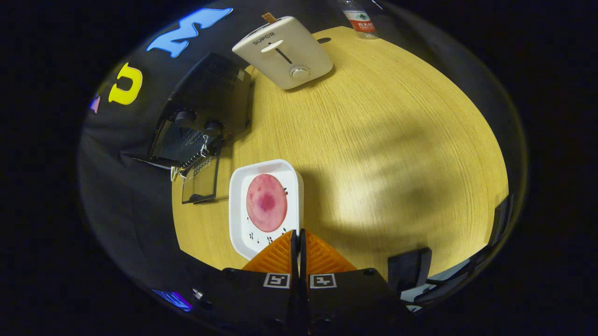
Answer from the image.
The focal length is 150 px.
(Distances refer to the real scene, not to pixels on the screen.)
1. The spot at pixel 342,274 is how far from the spot at pixel 332,237?
11.3 cm
2. What's the depth of the spot at pixel 332,237 in this frame?
17.0 cm
3. From the camera's viewpoint, is the spot at pixel 271,87 closer in than the spot at pixel 342,274?
no
4. How far does the spot at pixel 385,93 lie from the point of view of this shot?
18.1 cm
